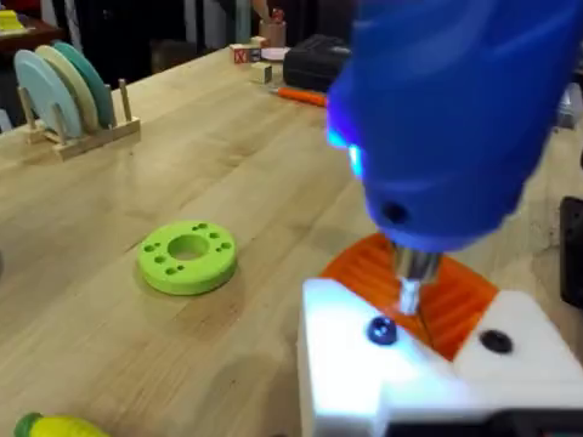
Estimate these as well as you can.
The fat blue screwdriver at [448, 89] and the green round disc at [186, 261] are 32.4 cm apart.
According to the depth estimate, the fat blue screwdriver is 10.1 cm from the camera.
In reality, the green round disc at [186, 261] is 8.5 cm wide.
